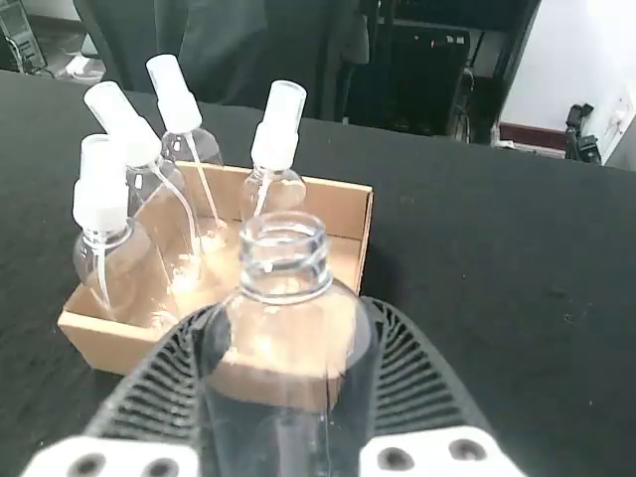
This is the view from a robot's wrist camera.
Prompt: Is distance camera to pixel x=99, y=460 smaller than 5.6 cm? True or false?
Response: False

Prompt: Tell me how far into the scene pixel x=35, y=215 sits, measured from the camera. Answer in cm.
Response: The camera is 36.2 cm from pixel x=35, y=215.

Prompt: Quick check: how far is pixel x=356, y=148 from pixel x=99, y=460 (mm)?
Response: Close to 369 mm.

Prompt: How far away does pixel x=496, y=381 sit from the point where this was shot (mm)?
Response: Its depth is about 263 mm.

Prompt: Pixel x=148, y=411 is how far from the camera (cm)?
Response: Roughly 8.7 cm.

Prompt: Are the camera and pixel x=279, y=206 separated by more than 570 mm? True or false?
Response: False

